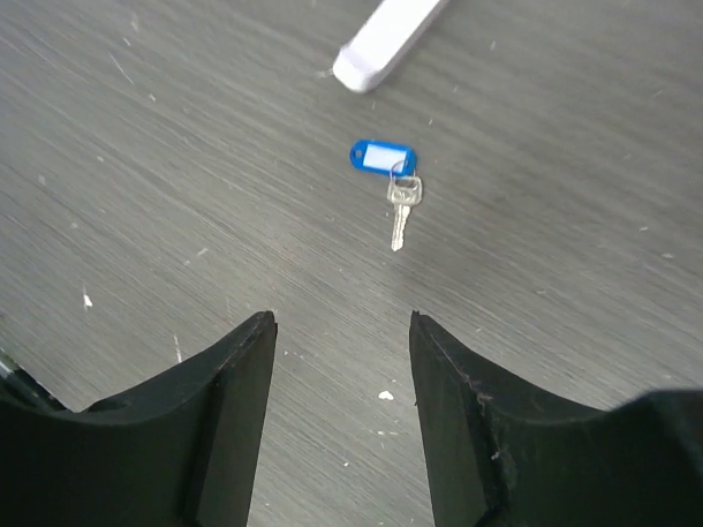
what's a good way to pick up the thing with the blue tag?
pinch it by the tag
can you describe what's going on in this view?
two dark gripper fingers reach in from the bottom over a scuffed grey surface with a wood-like grain. a silver key with a blue tag lies ahead of them, and the end of a white bar-shaped object is visible at the top. a bit of something dark also shows at the lower left edge.
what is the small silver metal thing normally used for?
opening a lock
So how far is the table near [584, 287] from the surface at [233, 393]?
26.4 cm.
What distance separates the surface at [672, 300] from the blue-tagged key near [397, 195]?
18.6 cm.
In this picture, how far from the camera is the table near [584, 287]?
29.2 cm.
